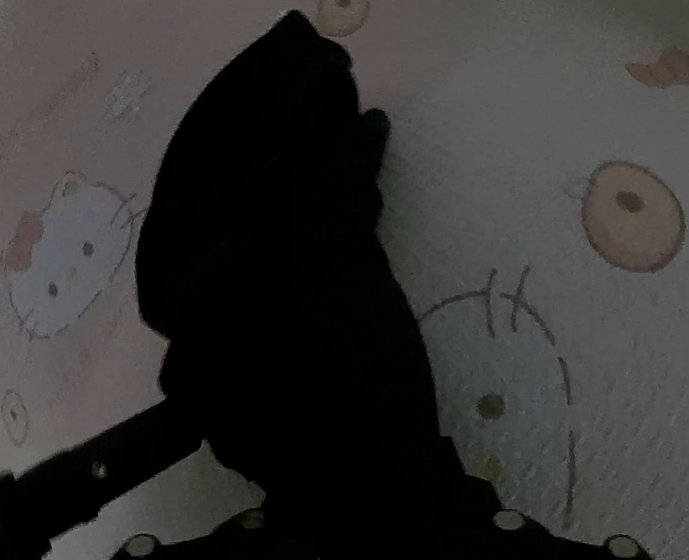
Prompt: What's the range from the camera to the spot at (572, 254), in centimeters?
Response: Around 14.8 centimeters

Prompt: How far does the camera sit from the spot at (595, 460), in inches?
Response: Around 4.0 inches

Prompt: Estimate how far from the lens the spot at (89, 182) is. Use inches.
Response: Around 12.4 inches

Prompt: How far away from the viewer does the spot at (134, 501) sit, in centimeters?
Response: Around 20.6 centimeters

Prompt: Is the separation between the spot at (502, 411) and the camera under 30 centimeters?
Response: Yes

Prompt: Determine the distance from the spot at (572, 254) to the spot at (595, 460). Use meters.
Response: Around 0.088 meters

